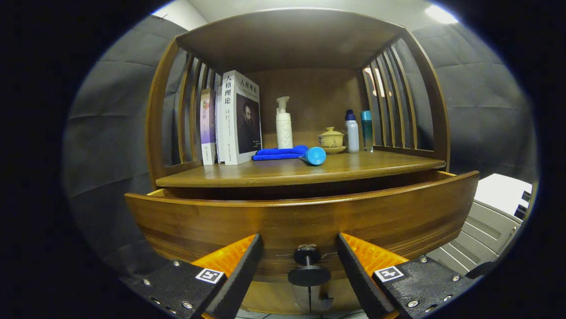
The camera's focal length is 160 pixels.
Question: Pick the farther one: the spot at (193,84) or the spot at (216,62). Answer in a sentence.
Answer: It would be the spot at (216,62).

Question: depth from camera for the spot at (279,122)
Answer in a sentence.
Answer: The spot at (279,122) sits about 0.438 meters away.

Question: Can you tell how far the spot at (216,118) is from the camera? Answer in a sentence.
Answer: The depth is 0.388 meters.

